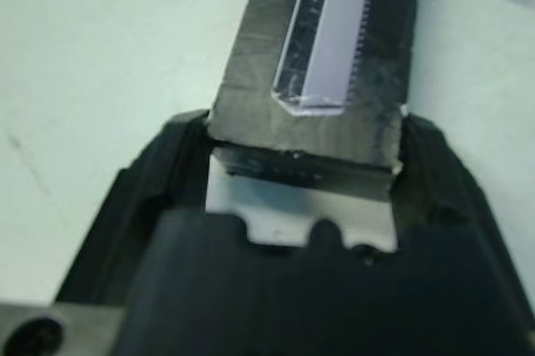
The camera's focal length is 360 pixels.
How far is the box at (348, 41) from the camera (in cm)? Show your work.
True span ~ 5.5 cm
Edges: (239, 29), (410, 49)
Span in the image = sqrt((410 - 239)**2 + (49 - 29)**2) = 172 px
Depth = focal length * true span / span in the image = 360 * 5.5 / 172 = 11.5 cm
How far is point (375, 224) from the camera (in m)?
0.116
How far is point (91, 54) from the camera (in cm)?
16.1
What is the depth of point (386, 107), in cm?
10.4
